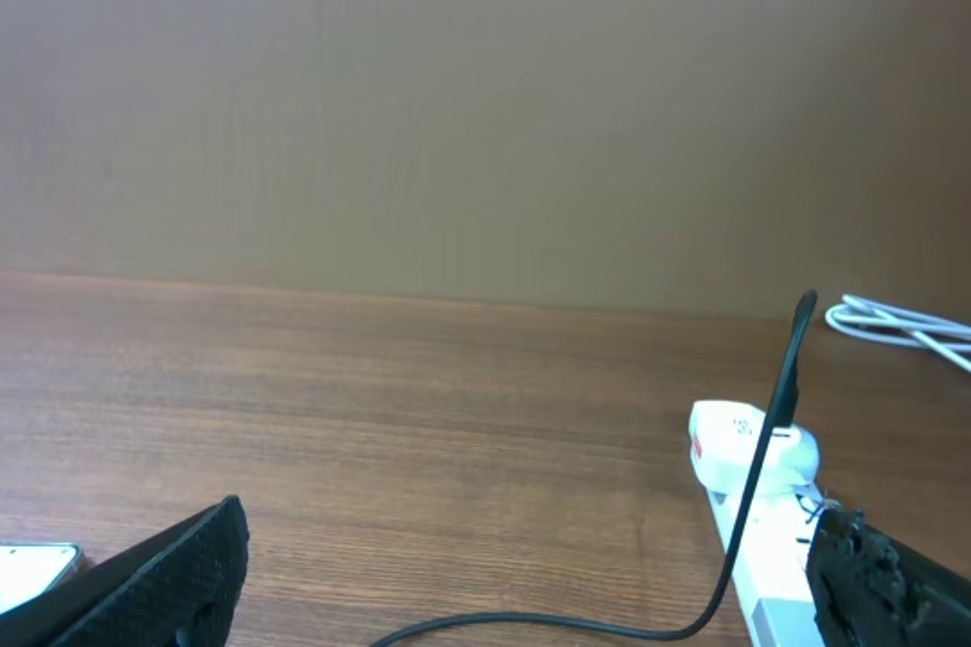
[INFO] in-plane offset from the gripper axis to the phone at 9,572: 25.8 centimeters to the left, 16.0 centimeters down.
